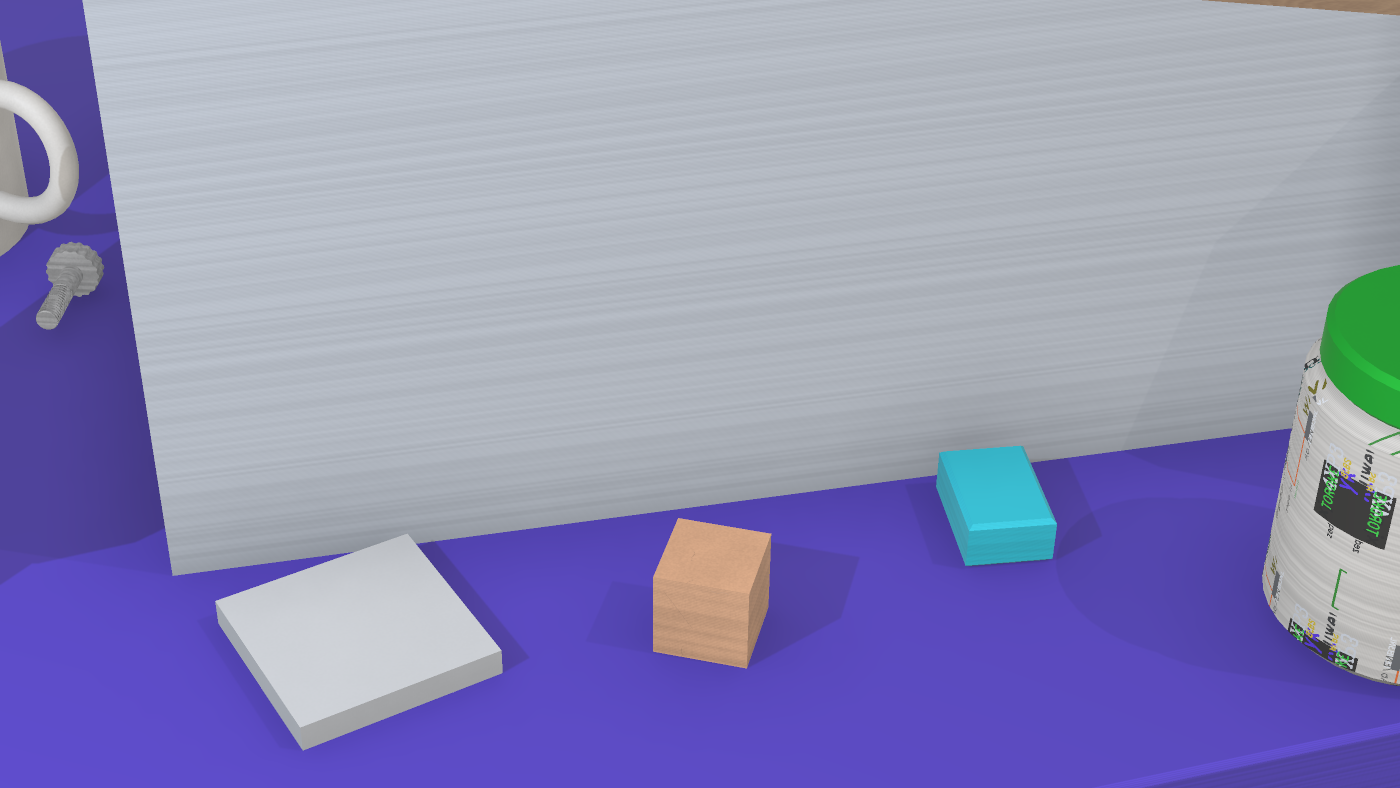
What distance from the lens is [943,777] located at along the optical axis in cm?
62.3

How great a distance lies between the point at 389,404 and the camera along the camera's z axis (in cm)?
67.2

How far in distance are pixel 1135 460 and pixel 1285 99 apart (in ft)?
0.429

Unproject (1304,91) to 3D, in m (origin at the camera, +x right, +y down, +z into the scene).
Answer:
(0.182, -0.091, 0.682)

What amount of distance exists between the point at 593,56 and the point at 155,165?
0.400ft

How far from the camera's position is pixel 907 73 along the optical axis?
2.123 feet

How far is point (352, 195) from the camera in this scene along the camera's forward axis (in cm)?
62.9

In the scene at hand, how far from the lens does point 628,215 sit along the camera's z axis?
65.3 centimetres

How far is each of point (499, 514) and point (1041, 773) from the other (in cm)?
18.8

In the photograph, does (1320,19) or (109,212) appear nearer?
(1320,19)

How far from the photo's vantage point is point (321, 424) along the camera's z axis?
0.670 metres

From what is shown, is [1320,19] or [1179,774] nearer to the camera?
[1179,774]

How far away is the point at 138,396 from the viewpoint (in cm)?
76.6

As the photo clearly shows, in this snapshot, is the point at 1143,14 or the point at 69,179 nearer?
the point at 1143,14

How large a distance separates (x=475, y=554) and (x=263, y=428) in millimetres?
78

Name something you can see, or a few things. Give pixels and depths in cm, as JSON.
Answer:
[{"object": "bolt", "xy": [68, 280], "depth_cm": 80.1}, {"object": "cube", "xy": [711, 592], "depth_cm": 64.5}]

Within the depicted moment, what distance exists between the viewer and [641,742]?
633mm

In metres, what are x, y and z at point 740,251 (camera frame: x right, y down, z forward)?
(0.012, -0.042, 0.669)
